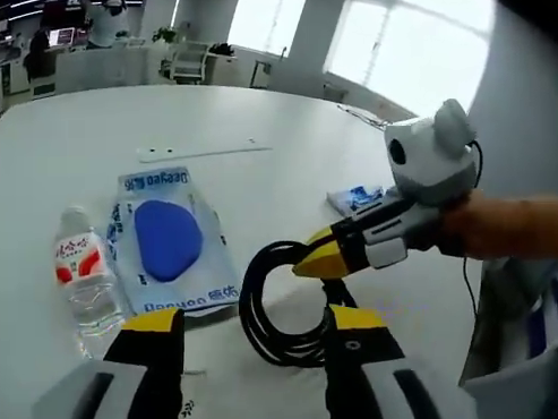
- deeper of the point at <241, 9> and the point at <306, 268>: The point at <241, 9>.
- the point at <235, 10> z-depth: 329.4cm.
- the point at <271, 167> vs the point at <217, 333> farther: The point at <271, 167>.
- depth order the point at <83, 164> vs the point at <129, 27> - farther: The point at <129, 27>.
- the point at <217, 333> to the point at <129, 27> straight line: 625.8cm.
